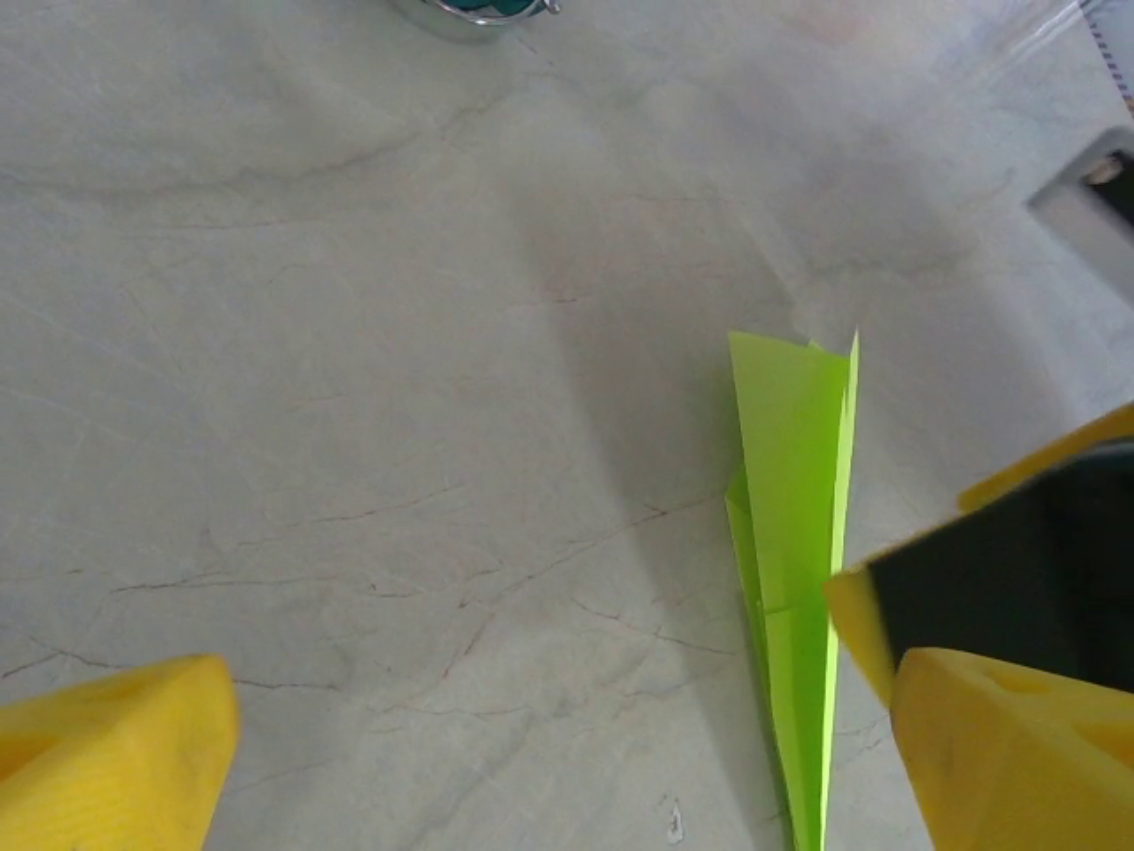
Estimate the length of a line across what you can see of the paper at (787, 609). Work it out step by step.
Actual size ≈ 15.9 cm
Endpoints: (784, 784), (794, 344)
Size in pixels = √((794 - 784)² + (784 - 344)²) = 440 px
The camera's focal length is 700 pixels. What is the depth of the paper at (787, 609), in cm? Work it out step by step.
Distance = focal length × actual size / size in pixels = 700 × 15.9 / 440 = 25.3 cm
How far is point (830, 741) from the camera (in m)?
0.23
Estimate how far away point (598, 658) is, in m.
0.20
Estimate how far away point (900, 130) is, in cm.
39.6
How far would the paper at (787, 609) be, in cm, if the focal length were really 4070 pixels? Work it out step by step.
Distance = focal length × actual size / size in pixels = 4070 × 15.9 / 440 = 147.1 cm
